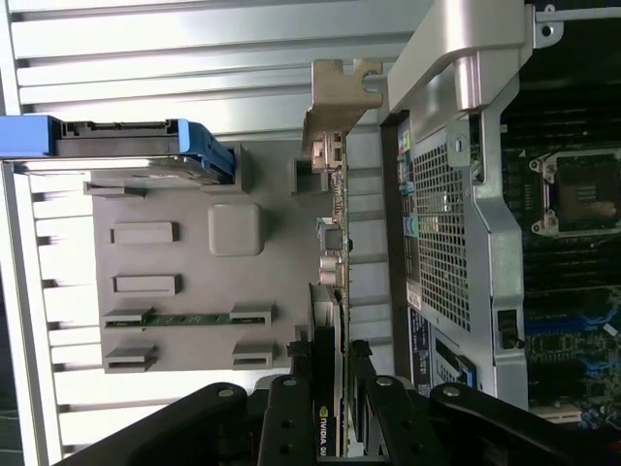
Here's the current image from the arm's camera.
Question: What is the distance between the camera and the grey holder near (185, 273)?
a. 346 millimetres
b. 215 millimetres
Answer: a. 346 millimetres

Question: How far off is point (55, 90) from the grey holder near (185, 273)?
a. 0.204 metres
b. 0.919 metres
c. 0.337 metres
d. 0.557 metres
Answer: a. 0.204 metres

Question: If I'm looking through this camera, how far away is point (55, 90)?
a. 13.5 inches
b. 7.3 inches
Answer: a. 13.5 inches

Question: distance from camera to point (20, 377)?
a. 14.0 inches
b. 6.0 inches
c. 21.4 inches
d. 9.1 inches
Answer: a. 14.0 inches

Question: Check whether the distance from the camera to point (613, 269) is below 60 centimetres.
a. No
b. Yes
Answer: b. Yes

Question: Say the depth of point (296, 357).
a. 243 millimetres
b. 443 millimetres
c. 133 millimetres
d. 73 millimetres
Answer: c. 133 millimetres

